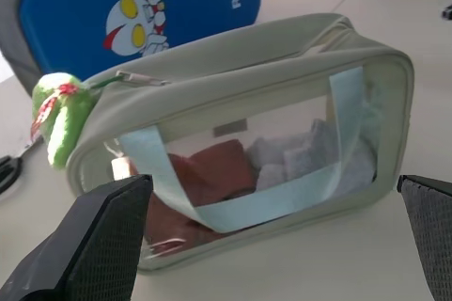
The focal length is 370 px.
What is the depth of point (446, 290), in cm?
7.9
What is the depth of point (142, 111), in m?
0.23
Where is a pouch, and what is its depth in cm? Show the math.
Location: (201, 122)
Edge pixels: (73, 188), (412, 83)
Apparent size = sqrt((412 - 73)^2 + (188 - 83)^2) = 355 px
Actual size ≈ 24.8 cm
Depth = focal length * actual size / apparent size = 370 * 24.8 / 355 = 25.8 cm
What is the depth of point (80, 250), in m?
0.06
